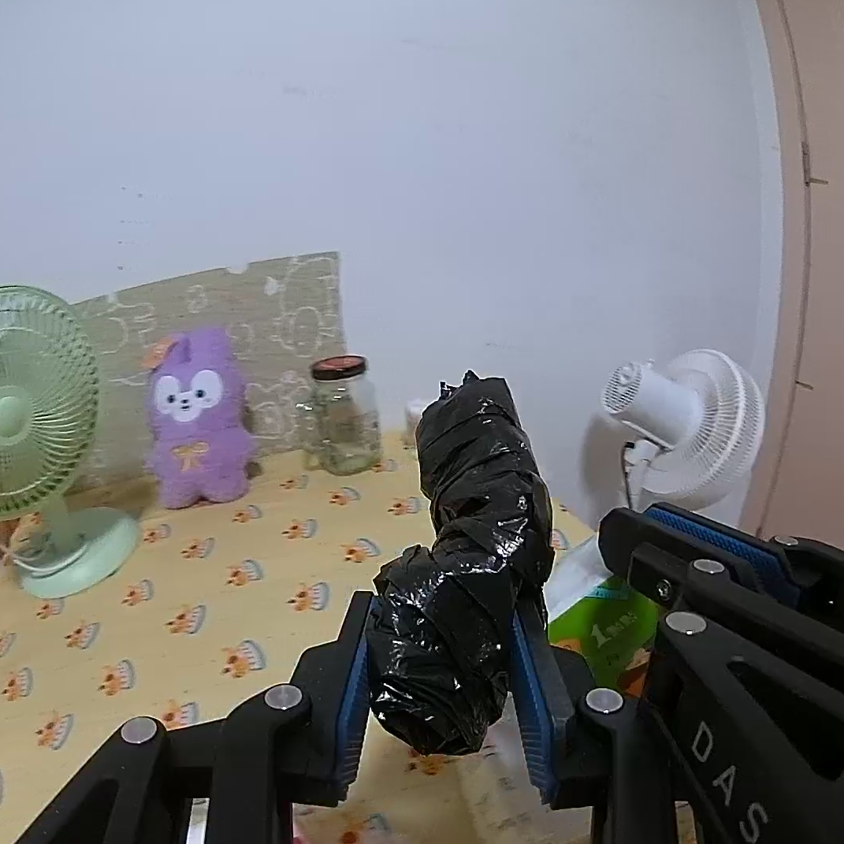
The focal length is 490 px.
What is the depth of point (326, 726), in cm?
7.3
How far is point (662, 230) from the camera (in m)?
0.772
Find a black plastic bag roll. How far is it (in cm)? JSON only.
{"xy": [439, 625], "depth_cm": 10.1}
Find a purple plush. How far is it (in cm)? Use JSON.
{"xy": [202, 447], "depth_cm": 53.6}
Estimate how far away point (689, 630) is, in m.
0.067
